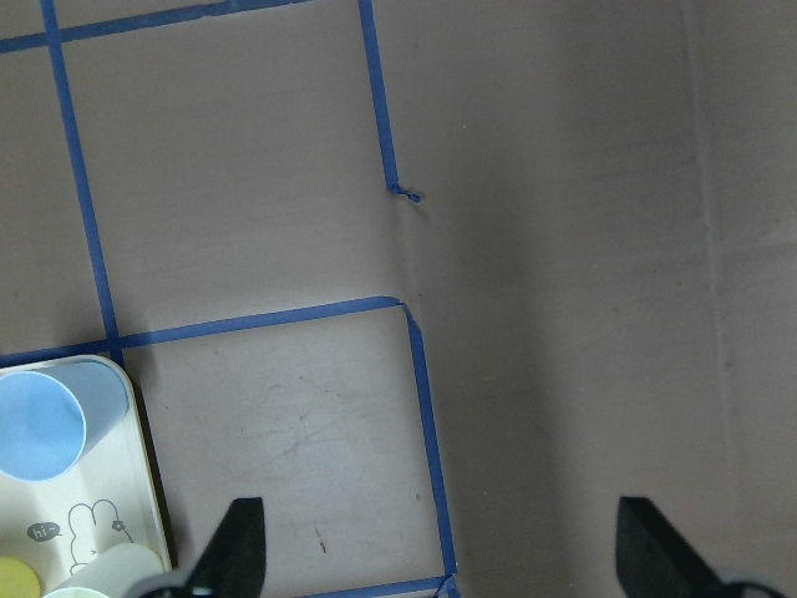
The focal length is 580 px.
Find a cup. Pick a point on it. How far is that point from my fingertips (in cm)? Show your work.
Where the fingertips would meet: at (446, 508), depth ≈ 16.0 cm
Cup: at (59, 410), depth ≈ 45.9 cm
Forward = object depth - fingertip depth = 45.9 - 16.0 = 29.9 cm
Right of the fingertips ≈ -28.5 cm
Down from the fingertips ≈ 2.9 cm
Straight-line distance = √(forward² + right² + down²) = √(29.9² + (-28.5)² + 2.9²) = 41.4 cm
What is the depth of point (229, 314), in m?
0.460
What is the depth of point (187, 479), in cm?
47.5
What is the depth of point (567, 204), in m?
0.449
